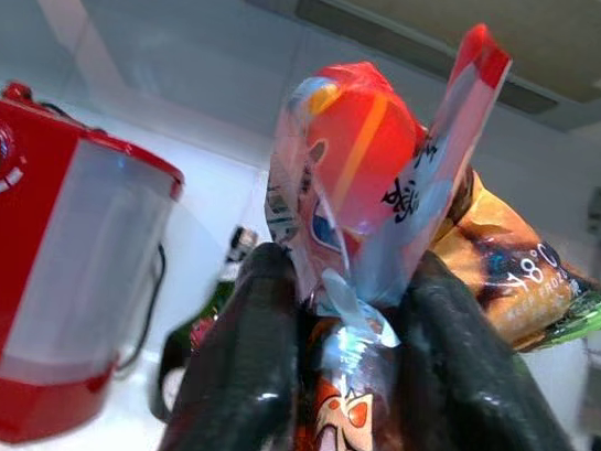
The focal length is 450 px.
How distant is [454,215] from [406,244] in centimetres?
3.9

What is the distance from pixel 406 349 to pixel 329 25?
67.1 centimetres

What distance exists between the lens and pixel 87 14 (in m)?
0.621

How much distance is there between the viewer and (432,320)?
0.066 m

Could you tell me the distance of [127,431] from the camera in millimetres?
461

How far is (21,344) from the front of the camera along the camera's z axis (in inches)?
15.05

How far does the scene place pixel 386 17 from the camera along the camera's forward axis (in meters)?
0.594

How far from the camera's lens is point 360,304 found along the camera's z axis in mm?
68

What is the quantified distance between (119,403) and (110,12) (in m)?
0.522

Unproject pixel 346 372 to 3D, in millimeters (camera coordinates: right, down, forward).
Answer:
(7, 21, 64)

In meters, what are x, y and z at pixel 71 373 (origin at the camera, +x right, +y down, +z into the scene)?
(-0.210, 0.135, 0.409)

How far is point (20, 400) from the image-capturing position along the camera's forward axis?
0.379 m

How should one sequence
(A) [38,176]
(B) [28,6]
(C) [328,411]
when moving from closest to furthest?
(C) [328,411] → (A) [38,176] → (B) [28,6]

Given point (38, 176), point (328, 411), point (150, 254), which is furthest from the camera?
point (150, 254)

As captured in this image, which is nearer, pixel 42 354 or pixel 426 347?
pixel 426 347

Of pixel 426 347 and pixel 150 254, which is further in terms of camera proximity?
pixel 150 254

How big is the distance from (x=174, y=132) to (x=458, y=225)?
586mm

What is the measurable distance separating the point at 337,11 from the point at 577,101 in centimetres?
38.5

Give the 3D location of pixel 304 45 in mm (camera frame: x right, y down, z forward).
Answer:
(7, -275, 674)

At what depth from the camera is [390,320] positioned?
72 mm

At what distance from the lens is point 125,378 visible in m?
0.553

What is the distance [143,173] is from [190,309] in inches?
9.56

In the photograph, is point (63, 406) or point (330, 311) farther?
point (63, 406)
